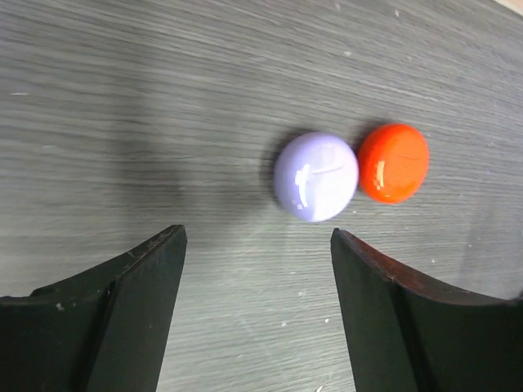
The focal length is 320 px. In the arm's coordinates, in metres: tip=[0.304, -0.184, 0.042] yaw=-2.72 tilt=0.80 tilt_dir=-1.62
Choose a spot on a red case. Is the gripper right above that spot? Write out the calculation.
Red case: at (394, 162)
Where the gripper would land: (235, 220)
Offset right in the picture ≈ 0.089 m
Offset up in the picture ≈ 0.031 m
Picture right, in the arm's axes = (cos(yaw), sin(yaw)) = (cos(-2.72), sin(-2.72)) = (-0.912, -0.409)
Picture up, in the arm's axes = (-sin(yaw), cos(yaw)) = (0.409, -0.912)
Move = offset right × picture right + offset up × picture up = 0.089 × (-0.912, -0.409) + 0.031 × (0.409, -0.912) = (-0.068, -0.065) m
New position = tip + move = (0.304, -0.184) + (-0.068, -0.065) = (0.236, -0.249) m
Distance to move = √((-0.068)² + (-0.065)²) = 0.094 m
Lined up (within 0.02 m)? 0.094 ≥ 0.02, so no
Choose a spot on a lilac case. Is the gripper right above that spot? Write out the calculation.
Lilac case: at (316, 176)
Where the gripper would land: (235, 220)
Offset right in the picture ≈ 0.036 m
Offset up in the picture ≈ 0.024 m
Picture right, in the arm's axes = (cos(yaw), sin(yaw)) = (cos(-2.72), sin(-2.72)) = (-0.912, -0.409)
Picture up, in the arm's axes = (-sin(yaw), cos(yaw)) = (0.409, -0.912)
Move = offset right × picture right + offset up × picture up = 0.036 × (-0.912, -0.409) + 0.024 × (0.409, -0.912) = (-0.023, -0.037) m
New position = tip + move = (0.304, -0.184) + (-0.023, -0.037) = (0.281, -0.221) m
Distance to move = √((-0.023)² + (-0.037)²) = 0.044 m
Lined up (within 0.02 m)? 0.044 ≥ 0.02, so no
